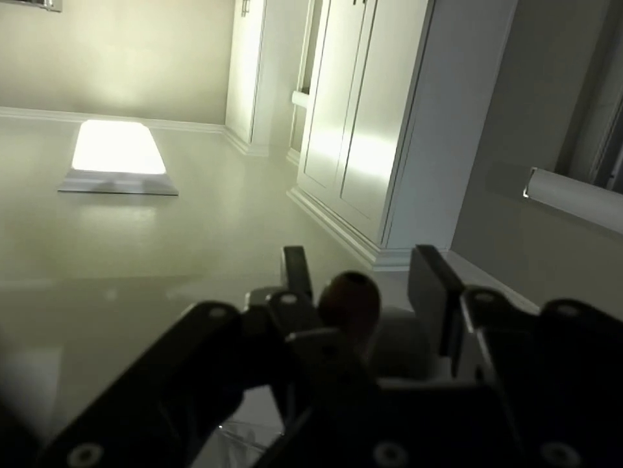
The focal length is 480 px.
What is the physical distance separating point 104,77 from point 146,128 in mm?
557

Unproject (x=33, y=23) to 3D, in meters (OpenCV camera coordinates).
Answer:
(-1.979, -1.501, 3.261)

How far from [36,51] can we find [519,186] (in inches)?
132.71

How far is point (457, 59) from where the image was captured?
5.702 feet

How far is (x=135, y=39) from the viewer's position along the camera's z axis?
356.1 cm

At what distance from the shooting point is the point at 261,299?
13.5 centimetres

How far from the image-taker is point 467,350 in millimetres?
126

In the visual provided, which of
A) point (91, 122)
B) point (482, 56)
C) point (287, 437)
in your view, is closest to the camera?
point (287, 437)

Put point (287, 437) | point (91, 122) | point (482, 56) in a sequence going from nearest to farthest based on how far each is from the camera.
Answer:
point (287, 437) → point (482, 56) → point (91, 122)

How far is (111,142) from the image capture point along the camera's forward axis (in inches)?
114.68

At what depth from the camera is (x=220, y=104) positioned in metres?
4.03

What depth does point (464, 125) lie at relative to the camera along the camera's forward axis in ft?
6.15

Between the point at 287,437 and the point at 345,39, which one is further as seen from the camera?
the point at 345,39

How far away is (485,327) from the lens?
0.11 meters

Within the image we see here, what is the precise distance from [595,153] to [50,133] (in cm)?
316.4

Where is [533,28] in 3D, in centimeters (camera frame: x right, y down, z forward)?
(73.6, -68.7, 165.4)

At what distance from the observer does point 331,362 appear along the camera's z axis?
0.09m

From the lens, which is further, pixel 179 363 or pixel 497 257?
pixel 497 257

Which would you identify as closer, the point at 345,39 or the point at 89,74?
the point at 345,39

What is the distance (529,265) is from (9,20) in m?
3.60

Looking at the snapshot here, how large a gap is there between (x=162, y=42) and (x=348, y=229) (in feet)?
7.98

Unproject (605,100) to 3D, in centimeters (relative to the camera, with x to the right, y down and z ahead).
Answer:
(85.3, -39.0, 146.1)

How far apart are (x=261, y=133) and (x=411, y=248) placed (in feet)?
6.15
